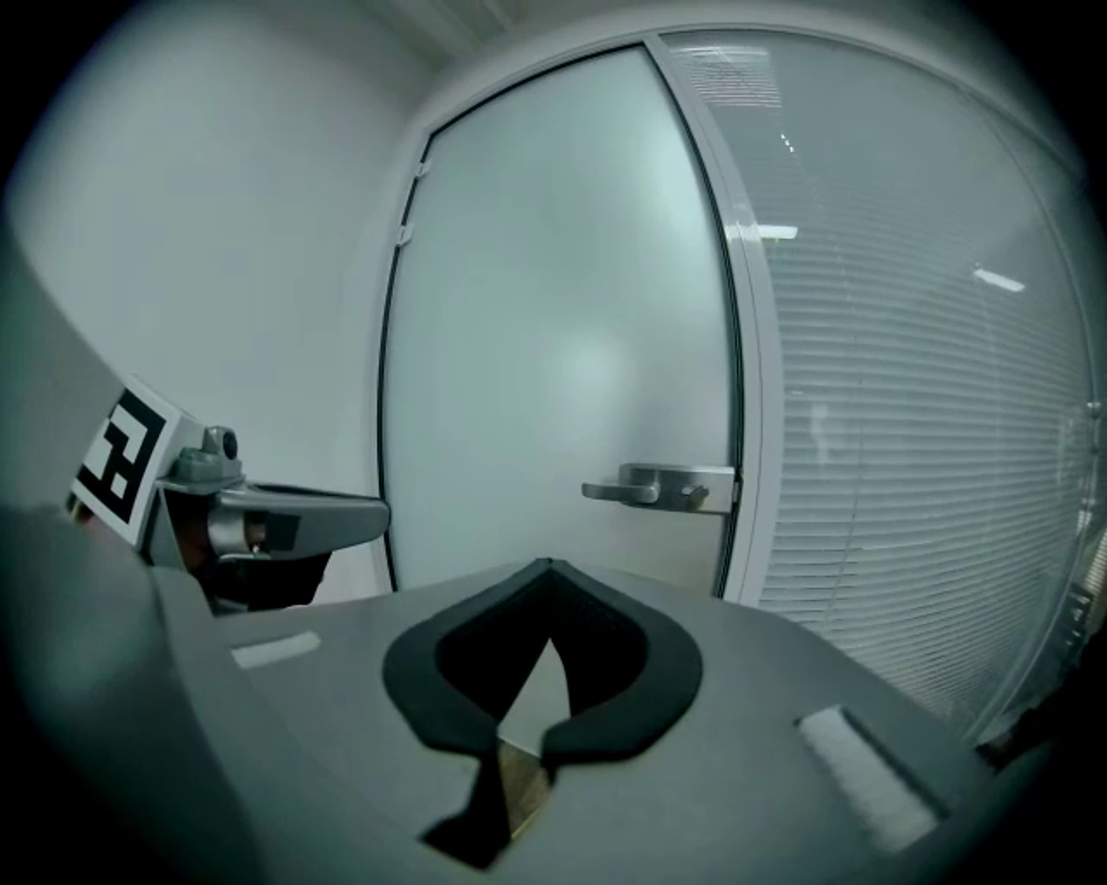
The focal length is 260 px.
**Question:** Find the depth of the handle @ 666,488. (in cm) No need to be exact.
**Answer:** about 35 cm

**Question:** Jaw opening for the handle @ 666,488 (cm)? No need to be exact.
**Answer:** about 6 cm

